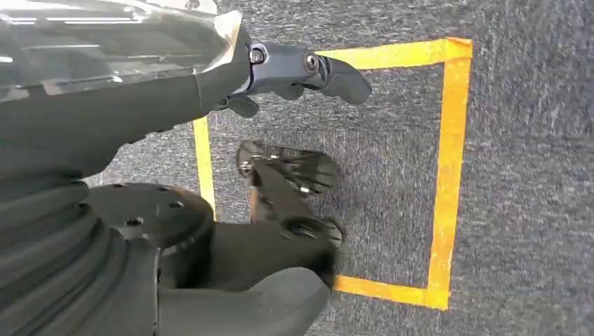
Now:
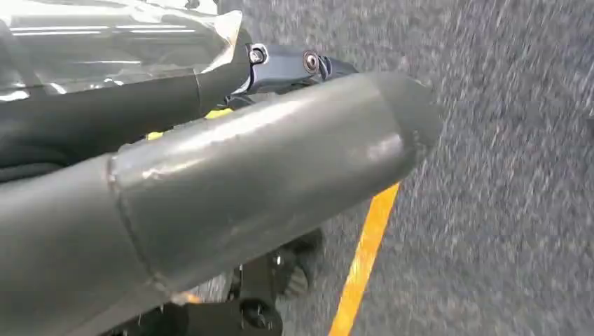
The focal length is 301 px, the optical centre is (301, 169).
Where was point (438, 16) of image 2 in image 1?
out of view
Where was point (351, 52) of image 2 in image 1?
out of view
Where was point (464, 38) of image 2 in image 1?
out of view
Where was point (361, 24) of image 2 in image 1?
out of view
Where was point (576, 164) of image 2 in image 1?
out of view
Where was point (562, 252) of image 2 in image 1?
out of view
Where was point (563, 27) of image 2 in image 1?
out of view
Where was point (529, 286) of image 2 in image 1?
out of view
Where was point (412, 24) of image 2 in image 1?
out of view
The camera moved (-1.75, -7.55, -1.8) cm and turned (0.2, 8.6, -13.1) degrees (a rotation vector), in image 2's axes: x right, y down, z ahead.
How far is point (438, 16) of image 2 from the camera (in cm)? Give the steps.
Same point in image 1: out of view, so can't triangulate
Depth ≈ 42.2 cm
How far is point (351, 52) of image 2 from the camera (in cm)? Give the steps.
Same point in image 1: out of view, so can't triangulate
Depth ≈ 45.7 cm
